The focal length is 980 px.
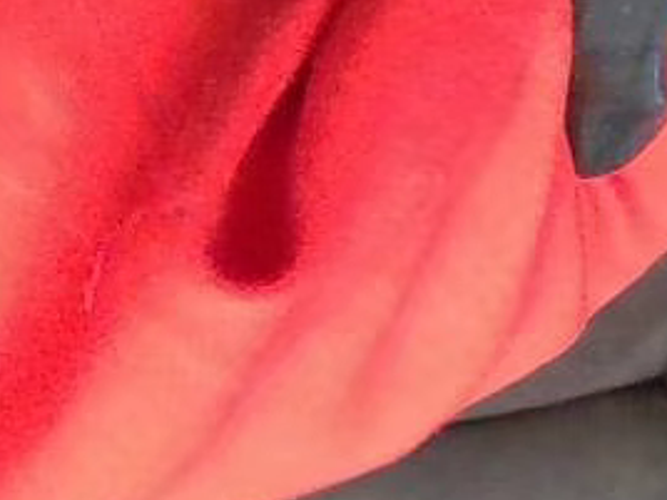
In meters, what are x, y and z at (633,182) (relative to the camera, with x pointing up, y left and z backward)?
(0.007, -0.034, -0.108)

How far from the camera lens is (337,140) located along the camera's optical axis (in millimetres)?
58

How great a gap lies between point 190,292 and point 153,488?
25 mm

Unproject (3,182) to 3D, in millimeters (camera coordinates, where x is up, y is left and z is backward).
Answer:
(5, 22, -66)

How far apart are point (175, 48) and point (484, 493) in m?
0.773

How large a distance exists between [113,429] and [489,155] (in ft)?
0.111

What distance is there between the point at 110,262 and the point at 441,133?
24 millimetres

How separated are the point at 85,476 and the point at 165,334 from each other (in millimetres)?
18

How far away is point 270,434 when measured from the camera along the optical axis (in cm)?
8.3

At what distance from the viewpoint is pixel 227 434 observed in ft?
0.255

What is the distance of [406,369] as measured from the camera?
3.23 inches

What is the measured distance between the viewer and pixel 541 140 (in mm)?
63

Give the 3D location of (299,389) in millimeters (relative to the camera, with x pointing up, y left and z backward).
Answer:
(-11, 2, -77)

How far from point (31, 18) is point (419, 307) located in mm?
34

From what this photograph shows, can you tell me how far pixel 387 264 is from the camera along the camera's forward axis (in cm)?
6.5

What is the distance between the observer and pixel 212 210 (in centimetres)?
6.0

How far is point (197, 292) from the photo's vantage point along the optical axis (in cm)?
6.2

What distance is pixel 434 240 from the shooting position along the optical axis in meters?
0.065
